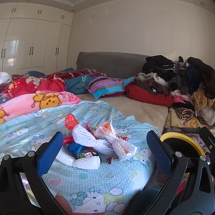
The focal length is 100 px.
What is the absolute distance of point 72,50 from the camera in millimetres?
2557

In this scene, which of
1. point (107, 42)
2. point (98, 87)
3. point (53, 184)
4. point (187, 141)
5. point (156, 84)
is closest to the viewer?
point (53, 184)

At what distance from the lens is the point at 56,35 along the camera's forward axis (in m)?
2.113

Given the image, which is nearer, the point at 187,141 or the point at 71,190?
the point at 71,190

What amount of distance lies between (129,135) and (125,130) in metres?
0.037

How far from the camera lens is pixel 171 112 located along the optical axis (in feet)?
3.013

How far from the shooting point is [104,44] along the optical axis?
6.550 feet

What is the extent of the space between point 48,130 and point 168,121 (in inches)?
40.78

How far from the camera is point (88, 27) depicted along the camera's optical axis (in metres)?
2.082

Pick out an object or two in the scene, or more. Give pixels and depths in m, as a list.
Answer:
- blue scrap (74, 146): 0.300 m
- crumpled white plastic bag (117, 142): 0.313 m
- red wrapper (70, 121): 0.339 m
- light blue cartoon quilt (20, 132): 0.314 m

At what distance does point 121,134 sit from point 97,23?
2.690 m

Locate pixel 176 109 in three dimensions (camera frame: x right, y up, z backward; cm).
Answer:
(73.2, -2.9, -90.2)

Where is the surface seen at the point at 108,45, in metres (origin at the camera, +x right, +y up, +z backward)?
(0.038, 1.353, -1.959)

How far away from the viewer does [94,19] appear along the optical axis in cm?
191.9

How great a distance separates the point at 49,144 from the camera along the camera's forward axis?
78 mm

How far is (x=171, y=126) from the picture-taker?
2.911 feet

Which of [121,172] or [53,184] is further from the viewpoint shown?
[121,172]

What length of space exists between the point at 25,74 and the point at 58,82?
1009 mm
